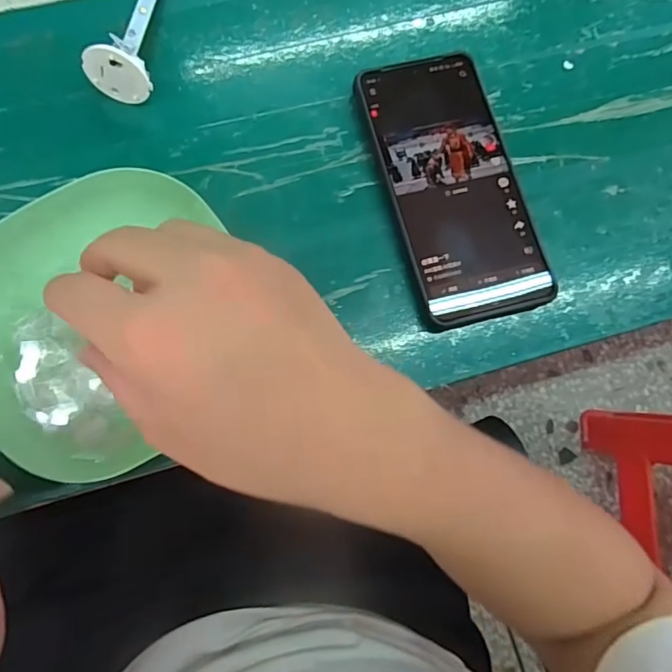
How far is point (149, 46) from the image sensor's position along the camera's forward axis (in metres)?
0.290

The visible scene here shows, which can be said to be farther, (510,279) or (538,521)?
(510,279)

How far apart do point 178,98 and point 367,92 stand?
116 mm

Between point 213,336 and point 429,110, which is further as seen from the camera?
point 429,110

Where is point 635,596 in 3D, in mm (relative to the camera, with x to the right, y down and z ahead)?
(141, 122, 261)

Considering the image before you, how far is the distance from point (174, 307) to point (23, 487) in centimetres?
15.8

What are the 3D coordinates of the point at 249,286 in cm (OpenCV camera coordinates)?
(-3.0, -1.8, 16.8)

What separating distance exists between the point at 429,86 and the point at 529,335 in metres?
0.161

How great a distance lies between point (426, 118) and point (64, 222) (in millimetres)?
217

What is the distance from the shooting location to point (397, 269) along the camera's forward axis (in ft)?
0.945

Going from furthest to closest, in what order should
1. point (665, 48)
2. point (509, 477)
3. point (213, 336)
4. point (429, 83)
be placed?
point (665, 48) > point (429, 83) > point (509, 477) > point (213, 336)

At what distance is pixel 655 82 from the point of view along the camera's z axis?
0.333 meters

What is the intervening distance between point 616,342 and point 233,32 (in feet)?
3.544

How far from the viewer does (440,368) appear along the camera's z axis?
0.283 meters

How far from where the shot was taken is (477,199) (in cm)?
29.2

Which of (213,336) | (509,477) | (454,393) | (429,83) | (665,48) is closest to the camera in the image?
(213,336)

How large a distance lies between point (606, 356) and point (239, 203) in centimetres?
105.4

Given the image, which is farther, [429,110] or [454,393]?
[454,393]

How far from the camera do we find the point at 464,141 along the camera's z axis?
295 millimetres

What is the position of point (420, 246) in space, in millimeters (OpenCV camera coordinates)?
(46, -52, 281)

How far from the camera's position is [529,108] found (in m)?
0.317

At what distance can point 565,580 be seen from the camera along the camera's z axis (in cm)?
24.5

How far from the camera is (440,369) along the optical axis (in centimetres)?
28.3
